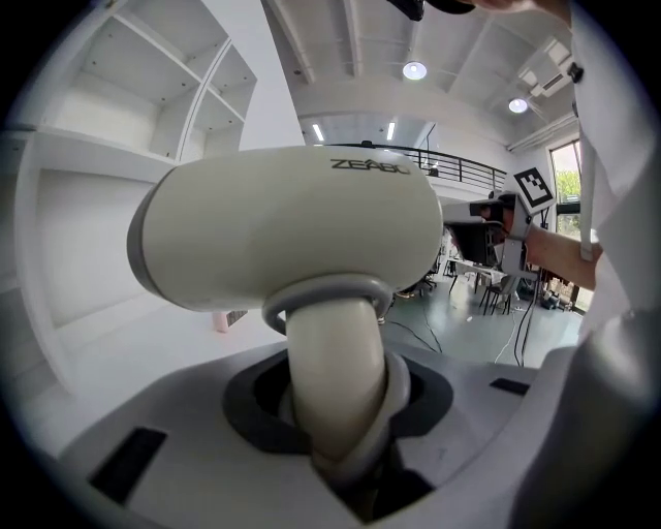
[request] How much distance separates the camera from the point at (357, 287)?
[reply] Its depth is about 7.1cm.
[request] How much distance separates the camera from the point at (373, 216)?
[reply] Its depth is about 6.6cm.
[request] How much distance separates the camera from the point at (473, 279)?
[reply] Its depth is about 326.7cm.
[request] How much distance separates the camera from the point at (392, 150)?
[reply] Its depth is about 376.4cm.
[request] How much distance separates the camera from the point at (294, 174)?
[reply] Its depth is about 6.3cm.
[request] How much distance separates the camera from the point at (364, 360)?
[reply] Its depth is about 6.4cm.
